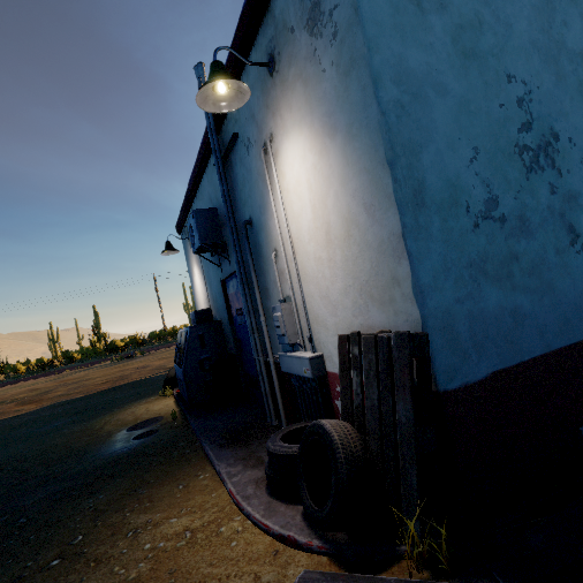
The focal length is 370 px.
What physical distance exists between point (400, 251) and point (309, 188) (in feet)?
3.86

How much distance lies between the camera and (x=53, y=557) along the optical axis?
114 inches

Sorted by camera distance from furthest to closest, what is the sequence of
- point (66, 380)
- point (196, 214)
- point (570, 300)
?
1. point (66, 380)
2. point (196, 214)
3. point (570, 300)

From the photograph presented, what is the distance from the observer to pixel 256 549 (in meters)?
2.40

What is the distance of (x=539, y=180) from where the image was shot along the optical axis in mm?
2661

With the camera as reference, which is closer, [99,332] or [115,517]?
[115,517]

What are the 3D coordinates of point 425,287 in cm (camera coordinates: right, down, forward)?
(78, -2, 217)

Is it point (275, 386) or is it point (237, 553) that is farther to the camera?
point (275, 386)

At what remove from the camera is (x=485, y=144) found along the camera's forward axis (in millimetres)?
2495

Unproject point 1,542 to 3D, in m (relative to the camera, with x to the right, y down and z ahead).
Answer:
(-2.83, 2.45, 3.41)

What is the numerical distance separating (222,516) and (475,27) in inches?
158

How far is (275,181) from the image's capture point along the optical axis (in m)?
3.55

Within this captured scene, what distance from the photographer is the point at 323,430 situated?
241cm

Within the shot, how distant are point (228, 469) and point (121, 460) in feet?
7.14

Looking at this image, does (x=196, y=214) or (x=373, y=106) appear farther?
(x=196, y=214)

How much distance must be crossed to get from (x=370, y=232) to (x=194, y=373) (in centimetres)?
532

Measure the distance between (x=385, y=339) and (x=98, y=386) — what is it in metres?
16.9

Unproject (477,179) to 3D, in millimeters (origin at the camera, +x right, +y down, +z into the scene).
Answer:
(1186, -713, 2432)

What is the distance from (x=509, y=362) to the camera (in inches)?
93.0

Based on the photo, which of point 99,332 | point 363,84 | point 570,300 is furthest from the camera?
point 99,332

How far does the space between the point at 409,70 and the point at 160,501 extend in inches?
159

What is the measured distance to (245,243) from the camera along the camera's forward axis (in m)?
4.50

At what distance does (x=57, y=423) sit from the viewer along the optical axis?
961 cm
